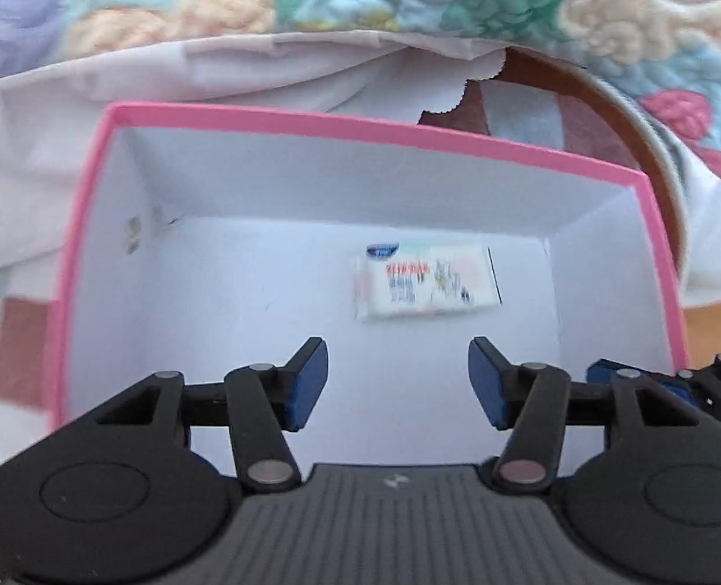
**What's the distance to the spot at 146,2 from the camera position, in cm? Round it.**
14 centimeters

**Work out how far the spot at 417,345 is from the spot at 146,2. Answer in cm. Round it.**
24 centimeters

**Which one is closer to the lens, the spot at 178,80 or the spot at 670,207, in this image?**
The spot at 178,80

**Answer this for the image: the spot at 418,403 closer to the camera than the spot at 719,344? Yes or no?**
Yes

